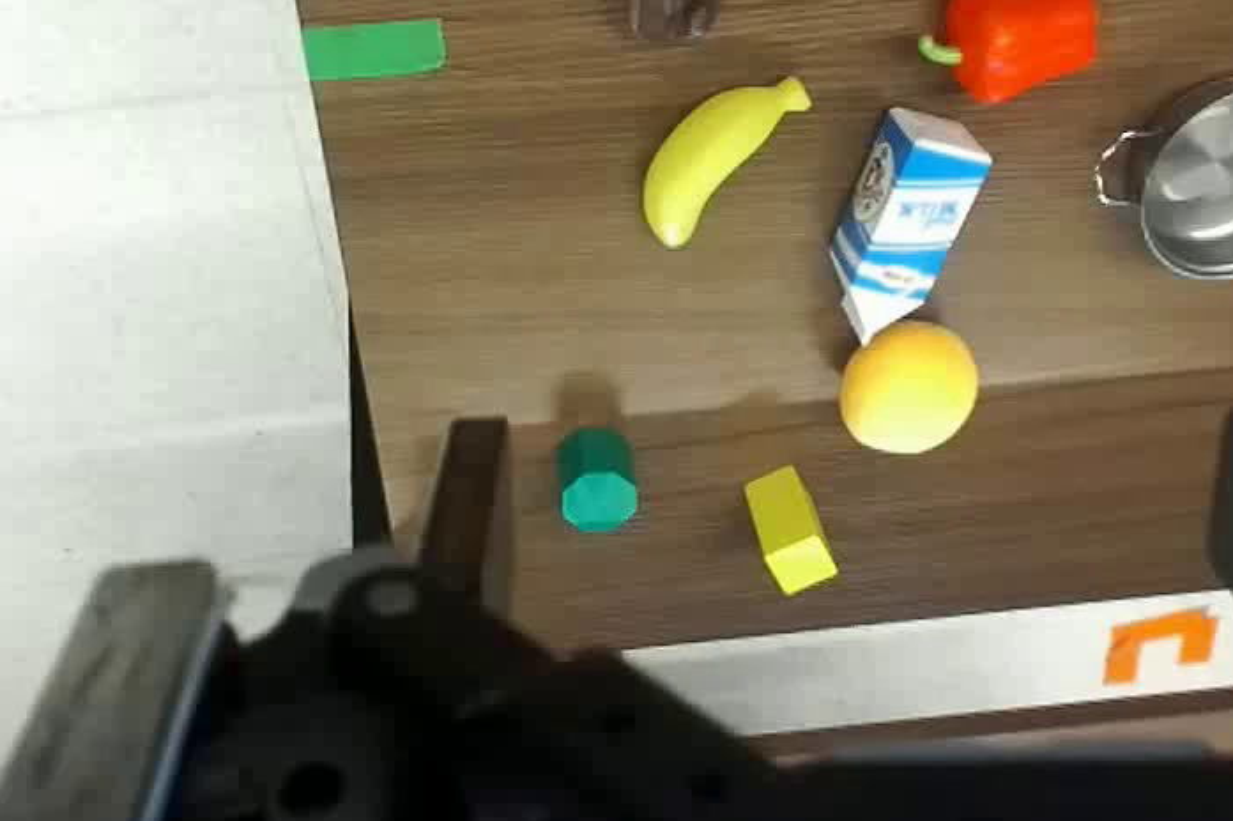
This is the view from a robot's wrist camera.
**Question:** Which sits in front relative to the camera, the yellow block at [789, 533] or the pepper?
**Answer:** The pepper

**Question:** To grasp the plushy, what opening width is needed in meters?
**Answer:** About 0.07 meters

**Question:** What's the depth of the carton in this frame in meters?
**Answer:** About 0.61 meters

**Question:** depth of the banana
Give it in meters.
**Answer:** About 0.60 meters

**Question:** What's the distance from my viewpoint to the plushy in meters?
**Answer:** About 0.67 meters

